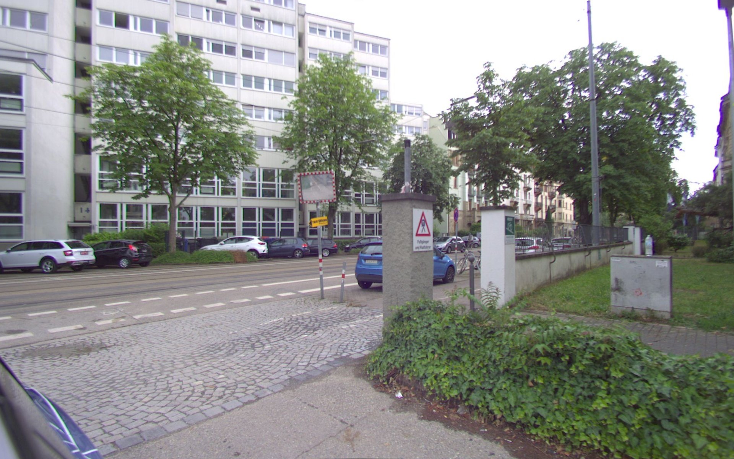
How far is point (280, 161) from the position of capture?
1462 inches

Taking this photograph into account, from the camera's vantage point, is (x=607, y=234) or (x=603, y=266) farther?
(x=607, y=234)

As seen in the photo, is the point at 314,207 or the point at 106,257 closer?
the point at 106,257

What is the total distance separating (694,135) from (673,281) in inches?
1226

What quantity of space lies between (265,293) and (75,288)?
6.18 m

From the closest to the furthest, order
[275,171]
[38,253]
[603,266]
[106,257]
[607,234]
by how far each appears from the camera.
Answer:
[603,266], [607,234], [38,253], [106,257], [275,171]

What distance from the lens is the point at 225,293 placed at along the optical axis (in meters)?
10.5

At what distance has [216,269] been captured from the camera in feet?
63.2

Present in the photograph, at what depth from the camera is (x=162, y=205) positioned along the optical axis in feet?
104

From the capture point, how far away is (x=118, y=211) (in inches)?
1203

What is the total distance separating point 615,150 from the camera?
25038 mm

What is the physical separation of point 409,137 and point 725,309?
572 cm

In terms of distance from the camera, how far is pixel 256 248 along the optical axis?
2446 centimetres

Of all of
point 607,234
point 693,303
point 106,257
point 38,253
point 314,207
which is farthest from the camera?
point 314,207

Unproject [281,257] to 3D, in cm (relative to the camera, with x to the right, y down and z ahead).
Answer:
(-557, 202, 2662)

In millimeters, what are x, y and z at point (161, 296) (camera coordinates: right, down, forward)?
(-5355, 1777, 10218)

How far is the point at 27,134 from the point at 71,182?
7698 millimetres

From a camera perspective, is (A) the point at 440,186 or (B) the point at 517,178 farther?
(A) the point at 440,186

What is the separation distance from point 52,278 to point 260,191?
21752 mm

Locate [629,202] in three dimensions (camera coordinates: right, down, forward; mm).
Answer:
(27328, -2557, 38851)

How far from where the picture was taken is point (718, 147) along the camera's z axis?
64651 mm

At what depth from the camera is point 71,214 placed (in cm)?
2976

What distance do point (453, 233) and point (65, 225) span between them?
159 ft
